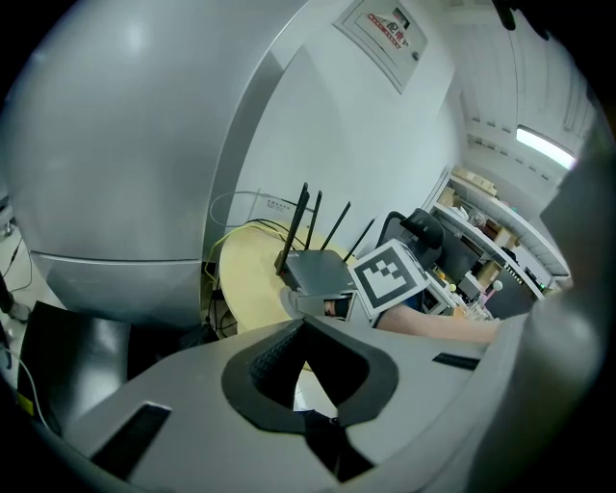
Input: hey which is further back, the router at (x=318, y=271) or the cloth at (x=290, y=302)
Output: the router
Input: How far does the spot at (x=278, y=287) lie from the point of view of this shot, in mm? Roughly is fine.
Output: 332 mm
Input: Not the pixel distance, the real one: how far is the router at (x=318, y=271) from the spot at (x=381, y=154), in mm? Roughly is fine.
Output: 759 mm
